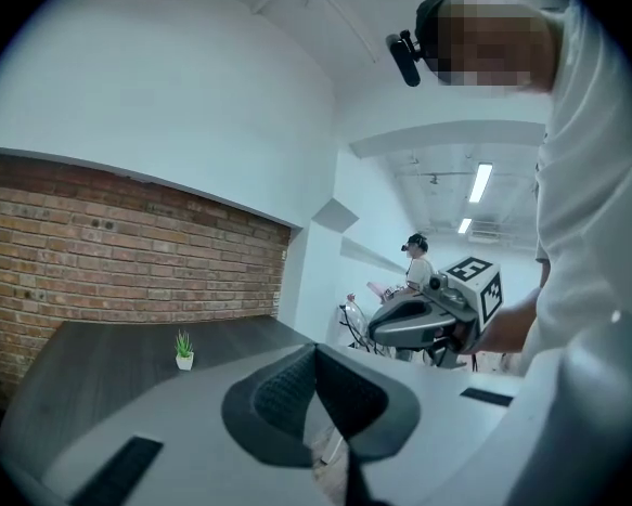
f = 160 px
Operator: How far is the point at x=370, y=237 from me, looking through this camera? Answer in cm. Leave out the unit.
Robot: 207.8
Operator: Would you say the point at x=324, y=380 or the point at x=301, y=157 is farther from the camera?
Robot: point at x=301, y=157
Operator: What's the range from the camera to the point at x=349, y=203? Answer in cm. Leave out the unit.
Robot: 119.6
